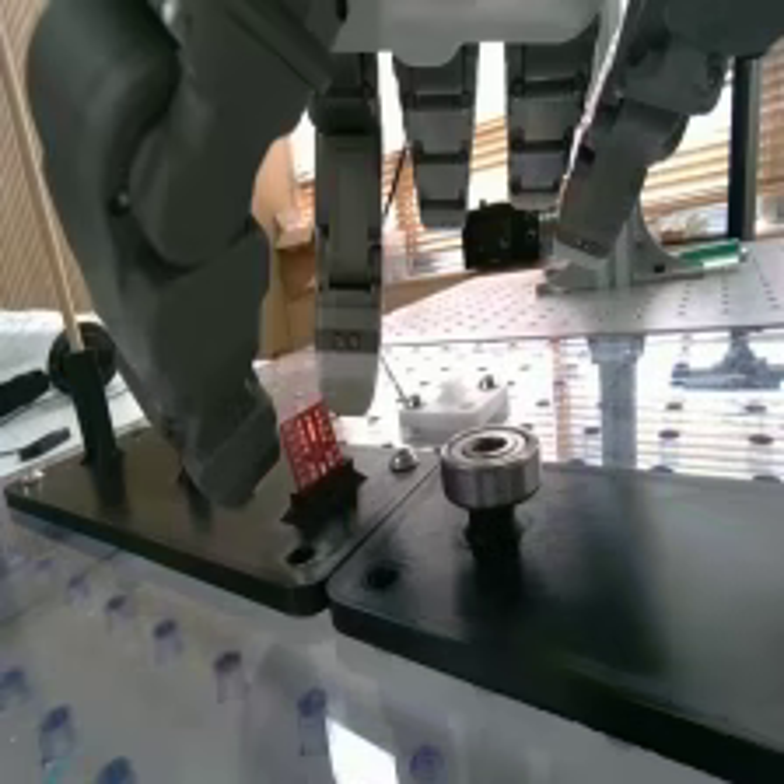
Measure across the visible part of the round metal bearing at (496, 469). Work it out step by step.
Real size: about 2.1 cm
Edge pixels: (442, 469), (537, 469)
Size in the image = 537 - 442 = 95 px
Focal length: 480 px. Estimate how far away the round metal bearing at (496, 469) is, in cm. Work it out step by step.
Distance = focal length * real size / size in the image = 480 * 2.1 / 95 = 10.6 cm
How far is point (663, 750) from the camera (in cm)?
6.9
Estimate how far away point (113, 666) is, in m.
0.110
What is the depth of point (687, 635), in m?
0.079
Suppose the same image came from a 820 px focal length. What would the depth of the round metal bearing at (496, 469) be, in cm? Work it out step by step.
Distance = focal length * real size / size in the image = 820 * 2.1 / 95 = 18.1 cm
